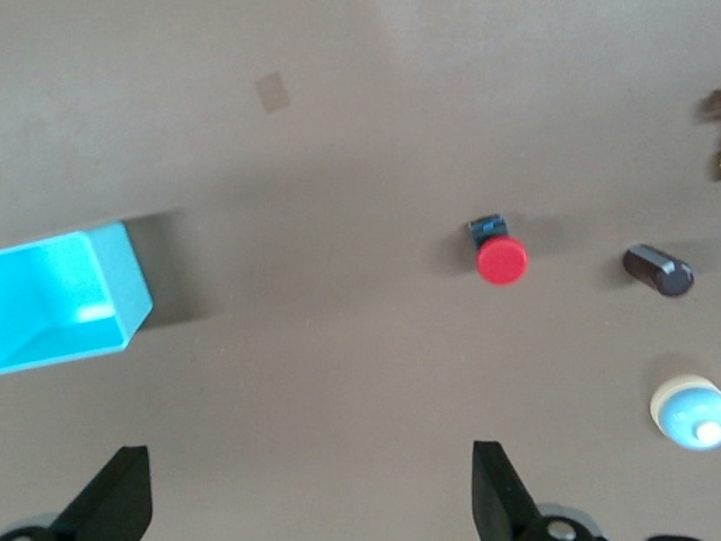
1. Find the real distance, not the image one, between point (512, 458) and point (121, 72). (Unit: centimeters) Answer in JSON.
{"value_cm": 52.1}
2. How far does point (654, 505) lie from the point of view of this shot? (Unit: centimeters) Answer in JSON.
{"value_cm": 56.6}
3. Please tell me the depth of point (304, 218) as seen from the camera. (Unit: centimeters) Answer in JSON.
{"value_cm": 49.2}
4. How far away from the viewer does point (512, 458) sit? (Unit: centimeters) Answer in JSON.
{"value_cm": 56.1}
